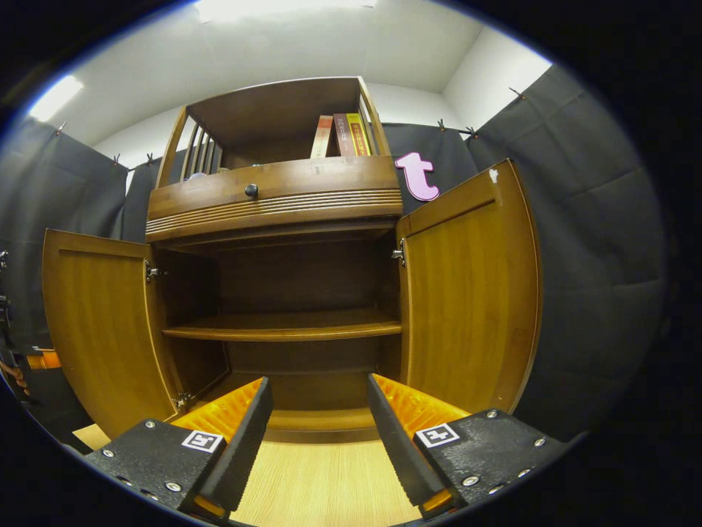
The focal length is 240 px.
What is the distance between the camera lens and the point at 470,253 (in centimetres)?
25.6

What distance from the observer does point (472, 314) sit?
0.839 feet

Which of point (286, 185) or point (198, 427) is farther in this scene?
point (286, 185)

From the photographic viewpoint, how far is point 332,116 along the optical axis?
64.0cm

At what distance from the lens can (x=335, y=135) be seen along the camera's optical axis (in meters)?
0.652

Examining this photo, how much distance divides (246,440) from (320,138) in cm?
76.8

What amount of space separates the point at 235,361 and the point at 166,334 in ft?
1.604

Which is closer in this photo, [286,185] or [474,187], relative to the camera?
[474,187]

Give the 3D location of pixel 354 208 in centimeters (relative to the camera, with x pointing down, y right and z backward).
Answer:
(-11.7, 0.8, -42.8)

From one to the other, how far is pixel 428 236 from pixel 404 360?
296mm

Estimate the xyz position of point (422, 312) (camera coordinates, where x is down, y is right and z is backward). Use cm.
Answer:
(9.5, 12.8, -39.3)

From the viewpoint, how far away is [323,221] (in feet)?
1.418

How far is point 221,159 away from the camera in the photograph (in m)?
0.823

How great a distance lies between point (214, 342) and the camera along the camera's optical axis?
704 millimetres

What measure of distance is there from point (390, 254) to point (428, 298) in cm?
20.5

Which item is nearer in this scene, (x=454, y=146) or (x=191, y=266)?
(x=191, y=266)

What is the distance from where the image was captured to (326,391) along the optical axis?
0.698 m

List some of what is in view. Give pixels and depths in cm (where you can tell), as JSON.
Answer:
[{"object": "light wooden worktop", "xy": [322, 483]}, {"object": "white ceiling", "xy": [278, 45]}, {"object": "ceiling light", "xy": [53, 94]}, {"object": "book spines", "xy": [344, 135], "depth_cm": 62.5}]
